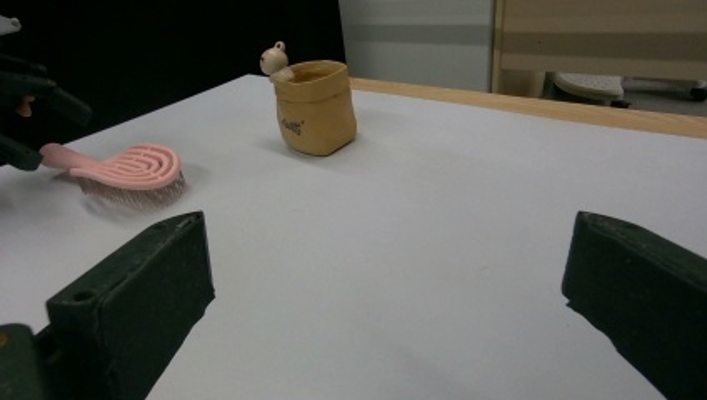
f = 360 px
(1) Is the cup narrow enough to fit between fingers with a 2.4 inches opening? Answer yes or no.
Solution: no
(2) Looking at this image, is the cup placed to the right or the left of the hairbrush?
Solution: right
